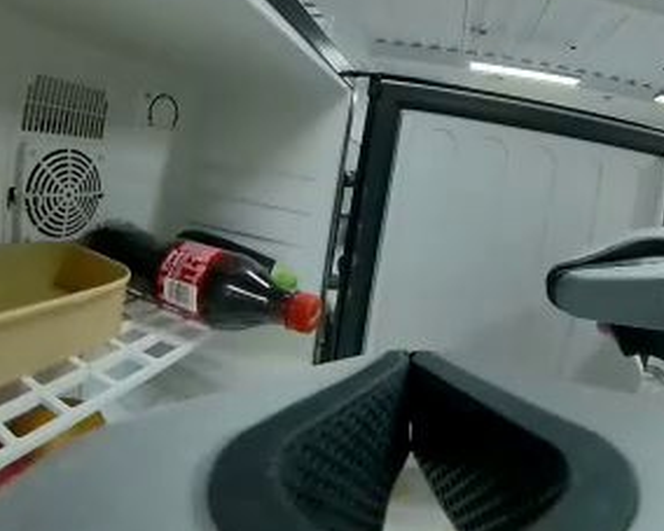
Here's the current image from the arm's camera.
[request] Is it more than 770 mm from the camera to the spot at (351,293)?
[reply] no
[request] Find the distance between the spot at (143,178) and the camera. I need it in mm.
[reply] It's about 388 mm away.
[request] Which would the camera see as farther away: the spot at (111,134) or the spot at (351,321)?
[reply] The spot at (351,321) is further away.
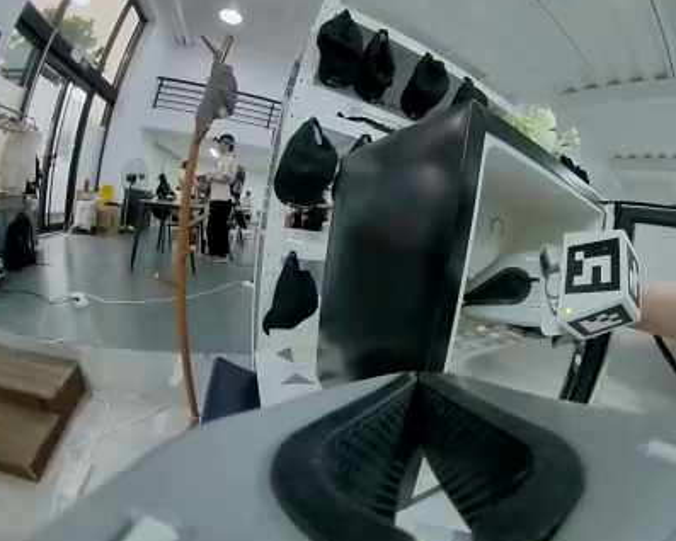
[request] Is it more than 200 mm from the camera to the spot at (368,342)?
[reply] yes
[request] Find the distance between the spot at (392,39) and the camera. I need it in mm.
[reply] It's about 729 mm away.
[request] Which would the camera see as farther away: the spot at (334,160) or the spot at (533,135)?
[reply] The spot at (334,160) is further away.
